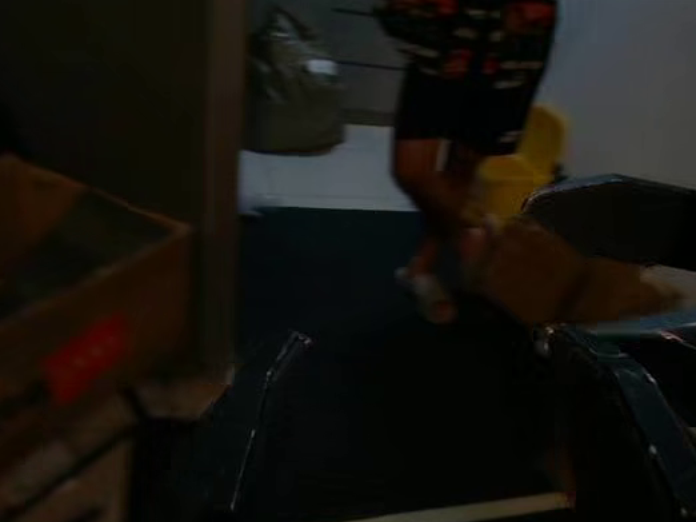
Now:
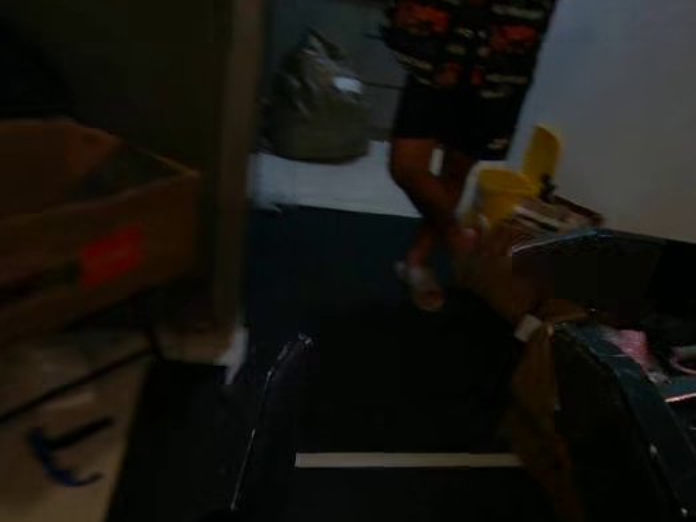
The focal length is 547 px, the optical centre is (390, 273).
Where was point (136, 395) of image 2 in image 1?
[127, 472]
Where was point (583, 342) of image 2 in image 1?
on the gripper
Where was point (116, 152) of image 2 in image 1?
[76, 204]
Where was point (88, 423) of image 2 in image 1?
[73, 518]
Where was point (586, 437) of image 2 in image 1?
on the gripper
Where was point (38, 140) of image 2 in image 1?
out of view
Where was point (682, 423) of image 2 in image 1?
on the gripper
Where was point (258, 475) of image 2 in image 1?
on the gripper
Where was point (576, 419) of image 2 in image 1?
on the gripper
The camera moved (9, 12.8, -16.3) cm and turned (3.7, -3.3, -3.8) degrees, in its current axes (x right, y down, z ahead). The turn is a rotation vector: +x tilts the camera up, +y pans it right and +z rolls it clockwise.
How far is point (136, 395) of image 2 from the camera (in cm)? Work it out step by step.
In image 1: (127, 472)
Lens distortion: small
Without the rotation = (127, 472) rotated by (-3.7, 3.3, 3.8) degrees = (145, 490)
Shift in y = 490 − 395 = 95 px
Pixels from centre = 490 − 273 = 217 px
Depth = (focal length × move down − pixels from centre × move ahead) ÷ shift = (547 × 12.8 − 217 × (-16.3)) ÷ 95 = (7001.6 − (-3537.1)) ÷ 95 = 10538.7 ÷ 95 = 110.9 cm
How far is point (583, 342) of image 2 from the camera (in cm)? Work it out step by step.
In image 1: it moves with the camera, so can't triangulate
Estimated depth ≈ 9.7 cm
